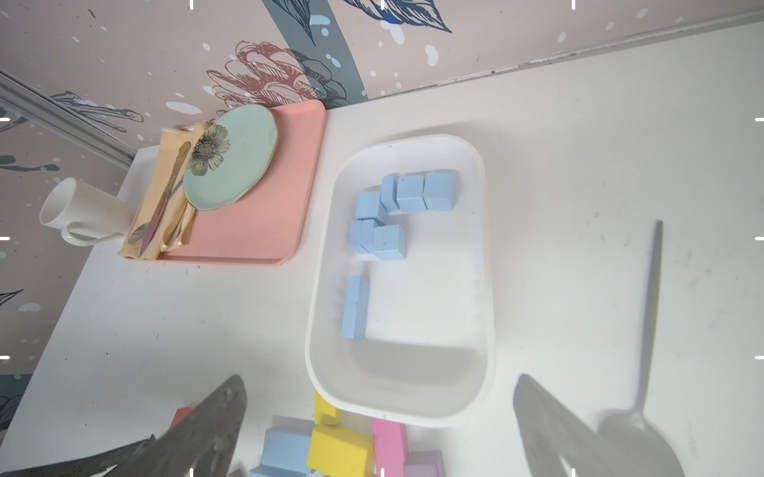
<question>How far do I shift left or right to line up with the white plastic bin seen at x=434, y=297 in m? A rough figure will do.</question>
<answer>Looks like 0.06 metres right.</answer>
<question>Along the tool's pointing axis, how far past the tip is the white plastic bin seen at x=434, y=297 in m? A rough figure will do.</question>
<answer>Estimated 0.17 metres.</answer>
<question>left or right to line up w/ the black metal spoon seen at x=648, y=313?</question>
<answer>Right for the black metal spoon seen at x=648, y=313.</answer>
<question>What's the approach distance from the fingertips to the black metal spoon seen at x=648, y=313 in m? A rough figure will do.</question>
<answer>0.11 metres more.</answer>
